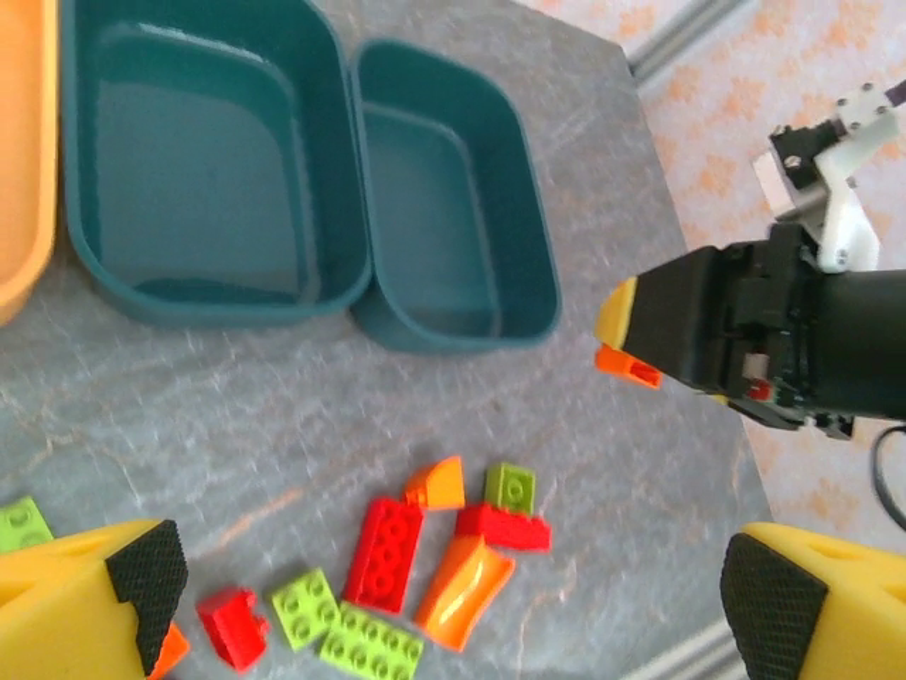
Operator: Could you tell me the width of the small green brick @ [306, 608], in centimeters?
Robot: around 3.2 centimeters
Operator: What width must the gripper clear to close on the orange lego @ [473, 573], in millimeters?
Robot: around 39 millimeters
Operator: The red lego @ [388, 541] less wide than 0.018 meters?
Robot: nope
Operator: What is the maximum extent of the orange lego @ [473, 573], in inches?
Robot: around 2.6 inches
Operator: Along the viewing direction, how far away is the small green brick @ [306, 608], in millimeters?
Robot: around 312 millimeters
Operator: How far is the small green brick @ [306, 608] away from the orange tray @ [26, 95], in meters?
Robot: around 0.340 meters
